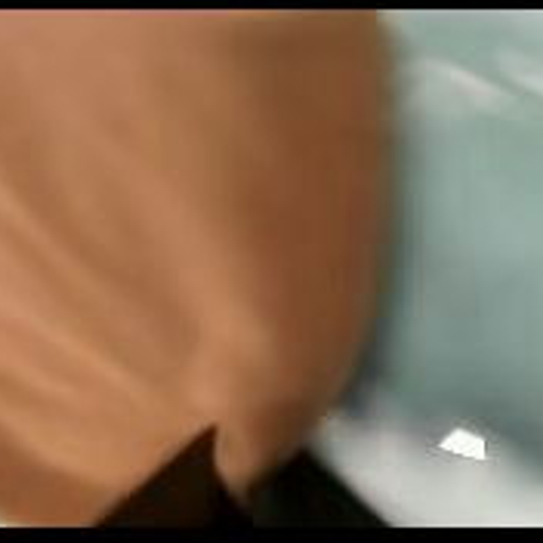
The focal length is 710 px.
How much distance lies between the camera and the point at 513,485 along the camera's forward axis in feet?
0.471

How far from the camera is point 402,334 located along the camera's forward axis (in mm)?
148

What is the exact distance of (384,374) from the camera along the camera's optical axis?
156mm

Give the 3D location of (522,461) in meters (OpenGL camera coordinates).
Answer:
(0.049, -0.037, -0.140)

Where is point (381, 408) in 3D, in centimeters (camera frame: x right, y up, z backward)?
(2.5, -3.1, -16.0)

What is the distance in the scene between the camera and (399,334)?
149 mm

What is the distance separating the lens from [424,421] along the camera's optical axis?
6.02 inches

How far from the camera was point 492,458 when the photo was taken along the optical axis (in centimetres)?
14.5

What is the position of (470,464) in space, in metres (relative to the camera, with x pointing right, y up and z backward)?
(0.042, -0.040, -0.149)

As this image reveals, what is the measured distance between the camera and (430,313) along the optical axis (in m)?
0.141

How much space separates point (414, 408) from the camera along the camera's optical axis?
0.154 meters

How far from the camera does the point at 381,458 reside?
0.545 ft
